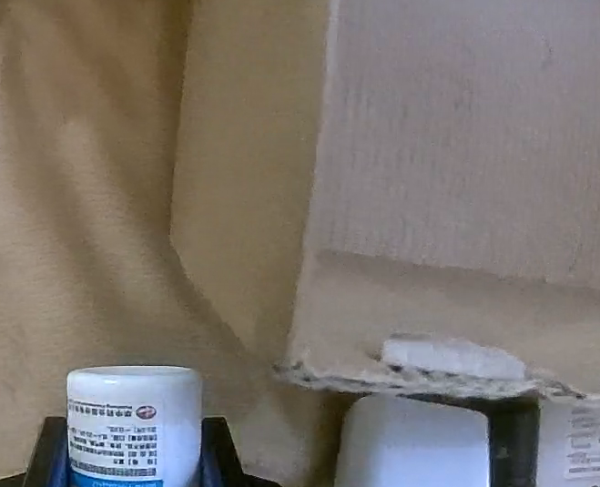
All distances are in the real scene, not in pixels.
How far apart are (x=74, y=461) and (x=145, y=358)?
0.04m

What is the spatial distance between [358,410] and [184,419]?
0.06m

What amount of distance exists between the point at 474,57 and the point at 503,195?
0.149 feet

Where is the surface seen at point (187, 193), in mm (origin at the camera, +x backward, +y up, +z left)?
(-124, 11, 25)

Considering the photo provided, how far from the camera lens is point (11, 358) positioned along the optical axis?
0.394 feet

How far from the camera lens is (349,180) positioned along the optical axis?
16.3cm

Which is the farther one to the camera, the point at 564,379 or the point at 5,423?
the point at 5,423

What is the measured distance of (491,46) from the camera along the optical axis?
0.578ft

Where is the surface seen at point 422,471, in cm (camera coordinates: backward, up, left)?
(-13.1, -5.5, -3.3)

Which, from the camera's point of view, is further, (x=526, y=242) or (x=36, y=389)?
(x=526, y=242)

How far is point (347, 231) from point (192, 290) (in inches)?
1.96

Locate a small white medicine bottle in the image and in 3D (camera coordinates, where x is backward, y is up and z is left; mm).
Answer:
[133,451], at (-89, -36, 28)

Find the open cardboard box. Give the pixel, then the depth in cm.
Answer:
(504, 123), 18.0 cm

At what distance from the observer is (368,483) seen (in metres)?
0.13

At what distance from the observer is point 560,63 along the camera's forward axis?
0.19 m

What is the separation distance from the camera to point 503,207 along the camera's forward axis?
182mm

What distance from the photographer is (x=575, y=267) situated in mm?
195

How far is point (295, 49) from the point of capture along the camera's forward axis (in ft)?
0.19
